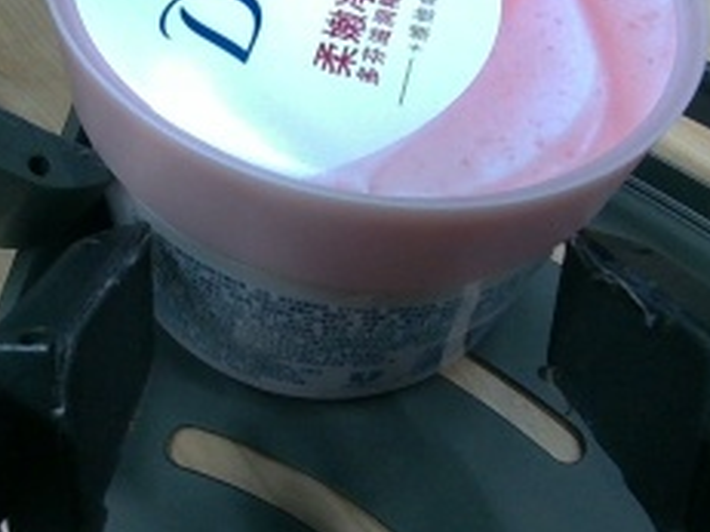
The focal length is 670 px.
### Of point (382, 425) and point (253, 278), is the latter farther from the camera? Yes or no?
no

### Kindly provide the distance between point (382, 425) and point (686, 456). Use cm. A rough figure will do.
7 cm

### Can you tell how far the thin dark slotted plate at (330, 487) is from the camera? Use cm. A rough figure will do.
13 cm

### distance point (121, 502) and the thin dark slotted plate at (330, 487)
Use cm. A rough figure will do.
4 cm

### What is the direct line distance between point (253, 278) and point (53, 99)? Use cm. A rough figure will do.
12 cm

### What's the range from the camera to point (66, 170)? Use cm. A rough figure will do.
11 cm

### Which sits closer to the camera, point (53, 99) or point (121, 502), in this frame?
point (121, 502)

